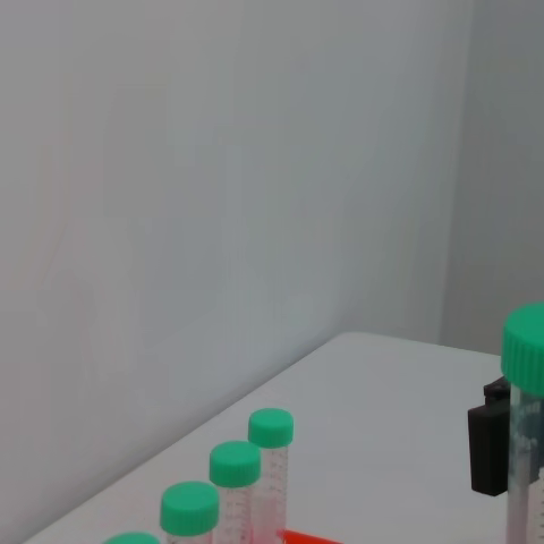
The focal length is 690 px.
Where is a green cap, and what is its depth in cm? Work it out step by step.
Location: (189, 503)
Edge pixels: (161, 509), (218, 509)
Apparent size = 218 − 161 = 57 px
Actual size ≈ 2.0 cm
Depth = focal length × actual size ÷ apparent size = 690 × 2.0 ÷ 57 = 24.2 cm
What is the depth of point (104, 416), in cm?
47.5
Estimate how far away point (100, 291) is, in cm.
45.4
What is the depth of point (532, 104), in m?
1.135
